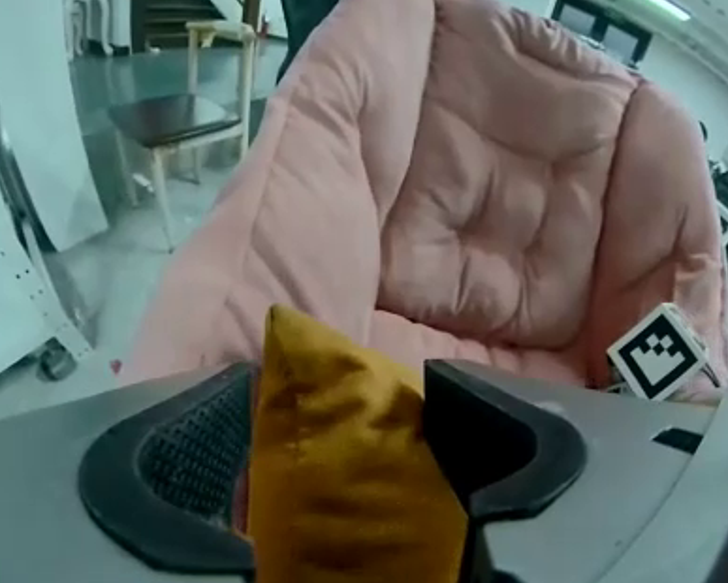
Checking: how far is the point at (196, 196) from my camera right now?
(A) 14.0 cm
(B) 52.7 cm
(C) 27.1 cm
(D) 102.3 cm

(D)

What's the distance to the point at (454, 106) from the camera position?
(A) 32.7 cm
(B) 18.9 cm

(A)

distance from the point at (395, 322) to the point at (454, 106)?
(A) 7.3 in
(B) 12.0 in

(B)

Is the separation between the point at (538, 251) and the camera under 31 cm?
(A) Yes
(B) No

(B)

